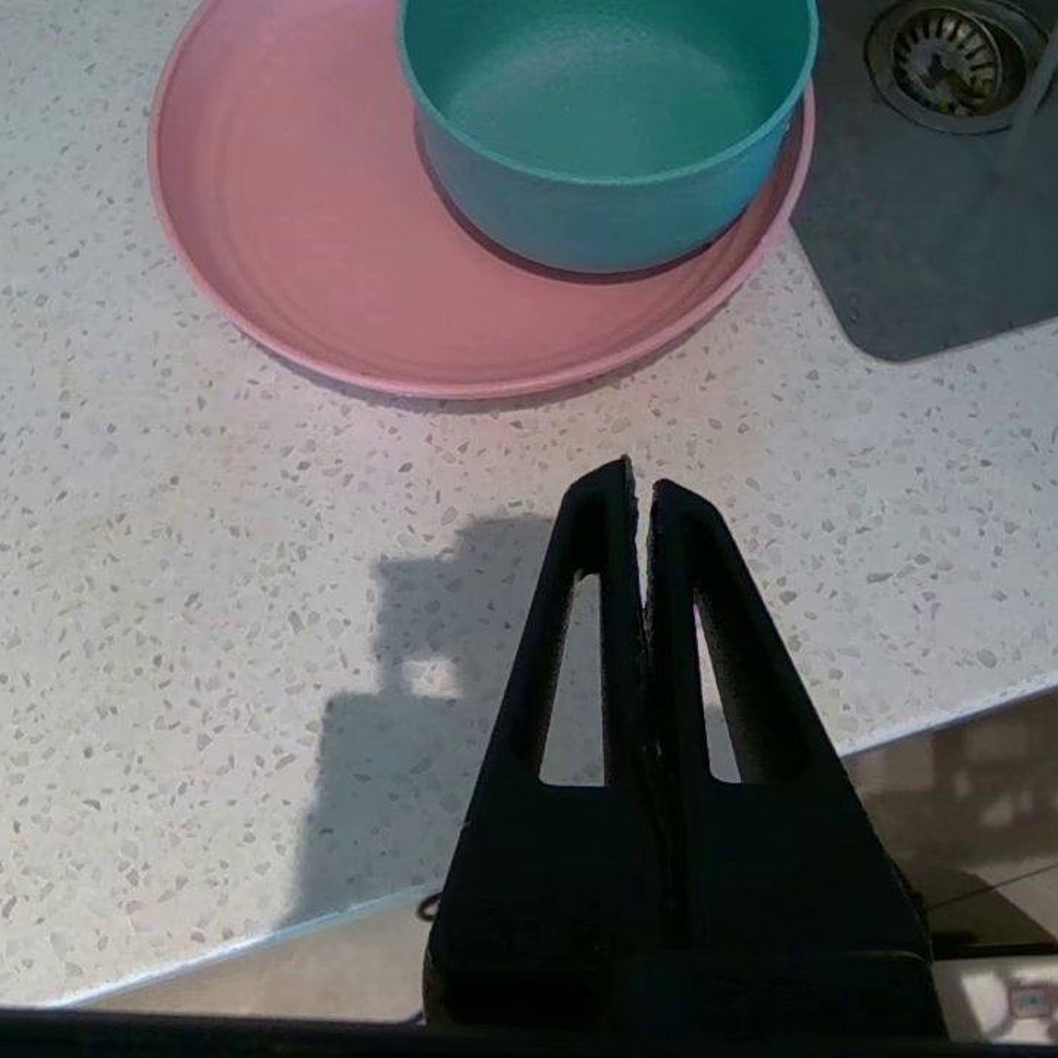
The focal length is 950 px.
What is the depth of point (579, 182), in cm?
23.8
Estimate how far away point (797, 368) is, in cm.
27.1
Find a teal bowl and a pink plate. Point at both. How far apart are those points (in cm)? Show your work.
Teal bowl: at (612, 125), depth ≈ 30.0 cm
Pink plate: at (301, 206), depth ≈ 29.4 cm
Offset across the image ≈ 10.0 cm
Depth offset = 30.0 - 29.4 = 0.6 cm
Distance = sqrt(offset across the image^2 + depth offset^2) = sqrt(10.0^2 + 0.6^2) = 10.0 cm
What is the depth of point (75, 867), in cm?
24.2
